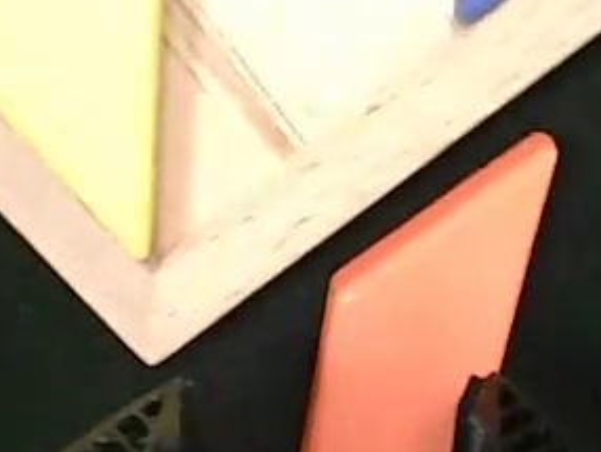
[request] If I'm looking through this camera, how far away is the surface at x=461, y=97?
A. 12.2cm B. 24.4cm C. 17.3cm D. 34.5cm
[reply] A
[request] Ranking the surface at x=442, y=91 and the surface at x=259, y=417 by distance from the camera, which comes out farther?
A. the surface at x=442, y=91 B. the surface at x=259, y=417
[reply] B
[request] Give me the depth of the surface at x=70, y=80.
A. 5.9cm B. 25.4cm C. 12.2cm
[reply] C
